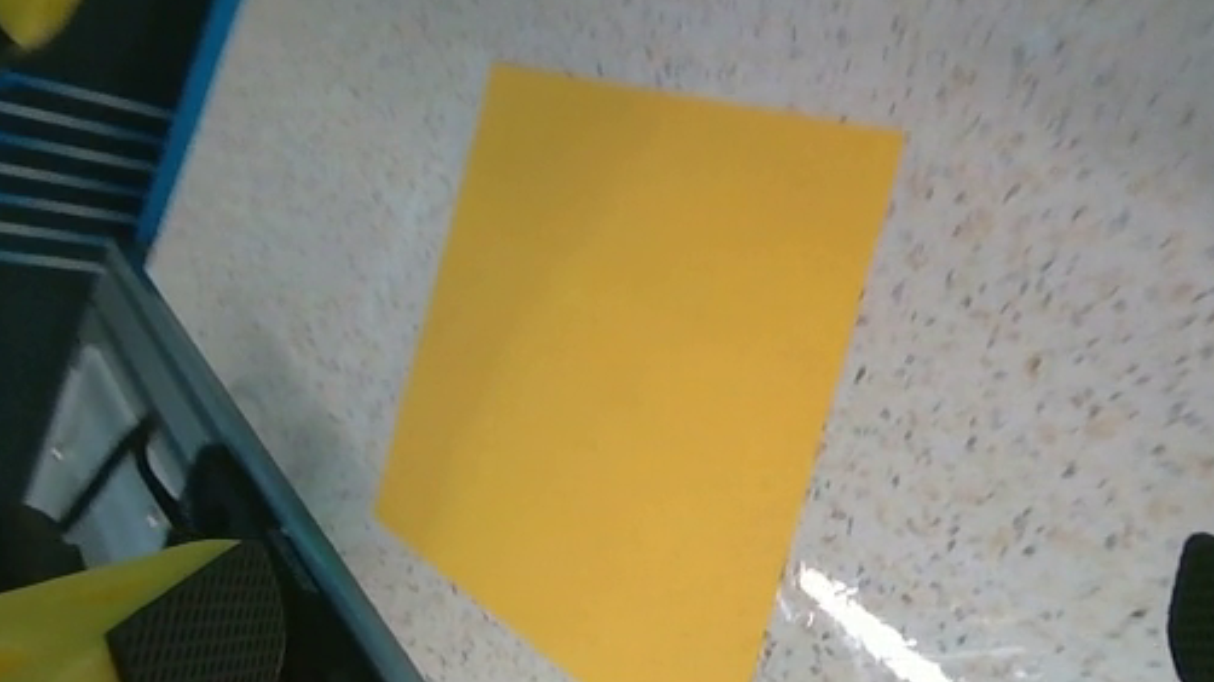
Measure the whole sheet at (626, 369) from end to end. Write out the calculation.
Actual span: about 18.9 cm
Edges: (549, 657), (700, 99)
Span in pixels = sqrt((700 - 549)^2 + (657 - 99)^2) = 578 px
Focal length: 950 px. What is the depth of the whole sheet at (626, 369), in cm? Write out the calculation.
Depth = focal length * actual span / span in pixels = 950 * 18.9 / 578 = 31.1 cm
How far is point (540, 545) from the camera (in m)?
0.320
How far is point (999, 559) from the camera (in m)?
0.224
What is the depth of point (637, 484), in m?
0.297
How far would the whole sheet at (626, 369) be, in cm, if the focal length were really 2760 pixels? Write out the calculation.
Depth = focal length * actual span / span in pixels = 2760 * 18.9 / 578 = 90.2 cm
